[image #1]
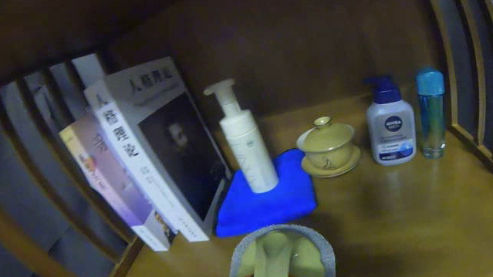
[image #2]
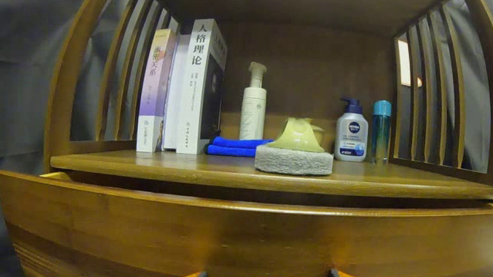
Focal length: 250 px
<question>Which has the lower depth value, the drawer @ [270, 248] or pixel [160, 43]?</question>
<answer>the drawer @ [270, 248]</answer>
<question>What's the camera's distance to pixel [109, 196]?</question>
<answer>14.0 centimeters</answer>
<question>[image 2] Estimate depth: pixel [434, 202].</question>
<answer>18.8 centimeters</answer>
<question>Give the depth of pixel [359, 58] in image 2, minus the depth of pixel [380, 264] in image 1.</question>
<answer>36.5 centimeters</answer>
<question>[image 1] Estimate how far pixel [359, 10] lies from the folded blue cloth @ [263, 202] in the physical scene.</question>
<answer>34.5 centimeters</answer>
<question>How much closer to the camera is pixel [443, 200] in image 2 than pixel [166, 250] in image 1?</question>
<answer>13.2 centimeters</answer>
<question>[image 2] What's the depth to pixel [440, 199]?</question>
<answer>18.6 centimeters</answer>
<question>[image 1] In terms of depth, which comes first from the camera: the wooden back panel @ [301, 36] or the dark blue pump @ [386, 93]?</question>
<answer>the dark blue pump</answer>
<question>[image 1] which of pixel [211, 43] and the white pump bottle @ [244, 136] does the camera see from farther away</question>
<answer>pixel [211, 43]</answer>
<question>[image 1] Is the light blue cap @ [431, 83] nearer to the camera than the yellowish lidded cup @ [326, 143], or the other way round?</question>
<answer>the light blue cap</answer>
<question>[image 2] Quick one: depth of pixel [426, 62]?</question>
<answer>37.9 centimeters</answer>
